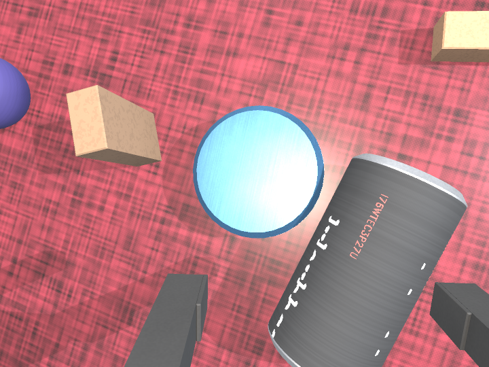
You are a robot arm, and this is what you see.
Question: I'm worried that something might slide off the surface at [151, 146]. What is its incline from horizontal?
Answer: 90 degrees

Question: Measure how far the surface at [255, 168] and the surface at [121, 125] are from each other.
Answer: 8.8 centimeters

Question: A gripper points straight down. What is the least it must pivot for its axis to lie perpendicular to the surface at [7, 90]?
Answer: 74 degrees

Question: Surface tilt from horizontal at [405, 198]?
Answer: 7 degrees

